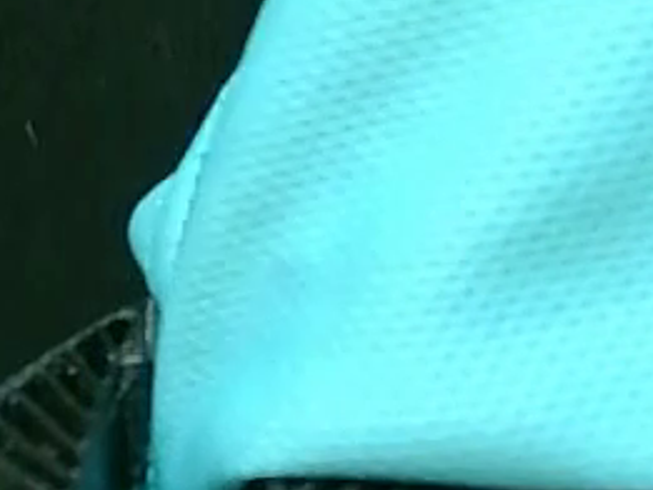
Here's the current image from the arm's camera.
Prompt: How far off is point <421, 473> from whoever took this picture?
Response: It's about 9.7 cm away.

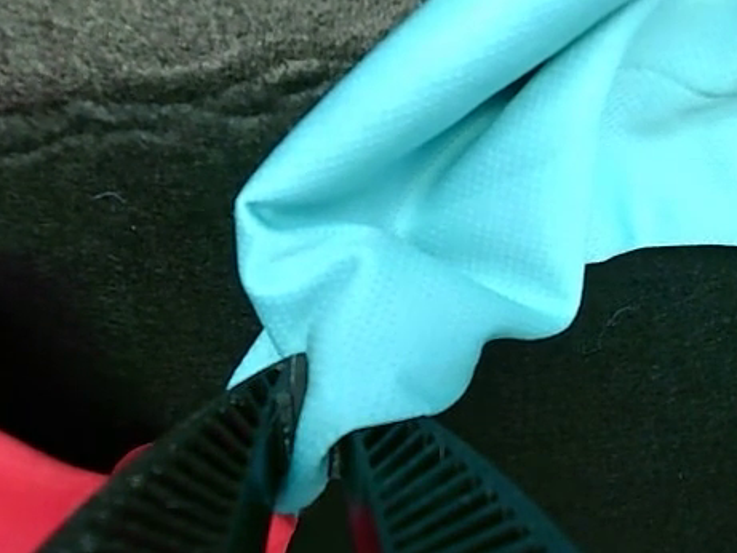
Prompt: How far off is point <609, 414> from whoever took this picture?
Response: It's about 18.4 cm away.

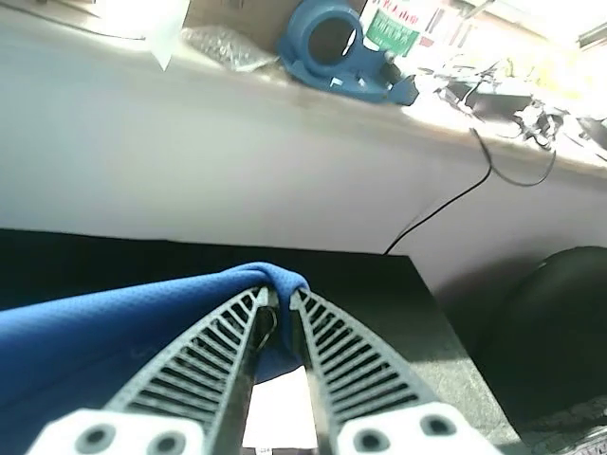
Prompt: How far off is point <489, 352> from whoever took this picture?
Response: It's about 81.5 cm away.

